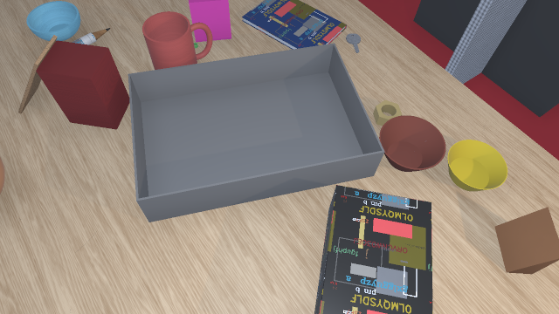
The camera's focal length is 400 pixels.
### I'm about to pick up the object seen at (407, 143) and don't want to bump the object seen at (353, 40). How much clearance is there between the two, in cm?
approximately 19 cm

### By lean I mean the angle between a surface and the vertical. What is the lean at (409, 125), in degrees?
approximately 26 deg

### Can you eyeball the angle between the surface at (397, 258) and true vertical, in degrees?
approximately 90 deg

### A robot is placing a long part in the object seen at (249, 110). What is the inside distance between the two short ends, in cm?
approximately 33 cm

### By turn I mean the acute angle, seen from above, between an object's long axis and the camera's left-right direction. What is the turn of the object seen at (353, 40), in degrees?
approximately 65 deg

